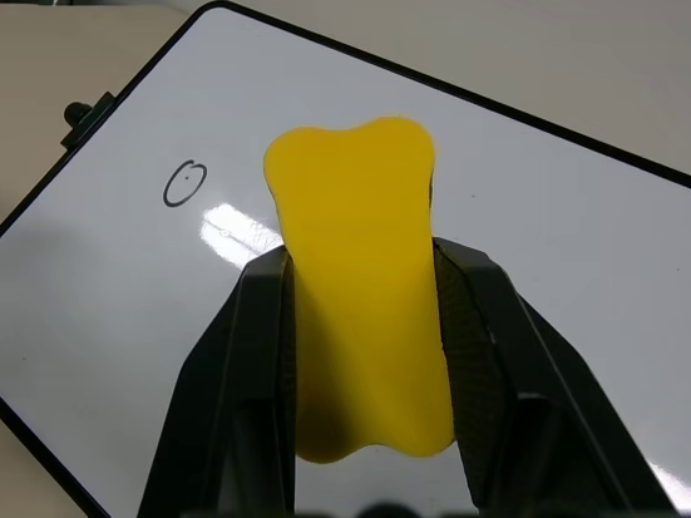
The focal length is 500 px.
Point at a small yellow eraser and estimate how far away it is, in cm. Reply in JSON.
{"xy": [360, 280], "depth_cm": 9.3}
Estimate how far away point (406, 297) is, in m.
0.09
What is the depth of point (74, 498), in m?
0.16
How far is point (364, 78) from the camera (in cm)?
21.0
